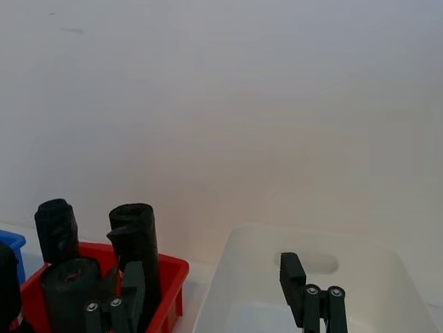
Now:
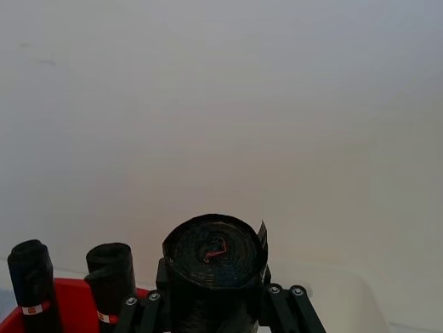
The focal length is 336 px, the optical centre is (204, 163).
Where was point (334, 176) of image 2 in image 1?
[365, 144]
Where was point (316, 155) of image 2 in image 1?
[346, 121]
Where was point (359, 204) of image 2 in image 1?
[391, 174]
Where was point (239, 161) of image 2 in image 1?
[264, 128]
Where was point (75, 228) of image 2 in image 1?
[100, 197]
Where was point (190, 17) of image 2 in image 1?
out of view
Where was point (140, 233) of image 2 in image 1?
[163, 202]
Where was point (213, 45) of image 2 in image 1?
[240, 5]
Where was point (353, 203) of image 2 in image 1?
[384, 172]
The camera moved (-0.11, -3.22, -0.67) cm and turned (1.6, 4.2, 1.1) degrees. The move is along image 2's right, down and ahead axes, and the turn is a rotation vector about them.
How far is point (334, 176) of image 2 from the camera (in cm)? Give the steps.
Same point in image 1: (365, 144)
Lens distortion: small
With the camera's turn undone = (365, 144) rotated by (-1.6, -4.2, -1.1) degrees = (335, 151)
Shift in y = 151 - 176 = -25 px
Pixels from centre = 151 - 163 = -12 px
Depth = (focal length × move down - pixels from centre × move ahead) / shift = (336 × (-3.22) - (-12) × (-0.67)) / (-25) = (-1081.92 - 8.04) / (-25) = -1089.96 / (-25) = 43.6 cm
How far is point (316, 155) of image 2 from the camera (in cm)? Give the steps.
Same point in image 1: (346, 121)
Lens distortion: small
With the camera's turn undone = (346, 121) rotated by (-1.6, -4.2, -1.1) degrees = (317, 129)
Shift in y = 129 - 155 = -26 px
Pixels from centre = 129 - 163 = -34 px
Depth = (focal length × move down - pixels from centre × move ahead) / shift = (336 × (-3.22) - (-34) × (-0.67)) / (-26) = (-1081.92 - 22.78) / (-26) = -1104.7 / (-26) = 42.5 cm
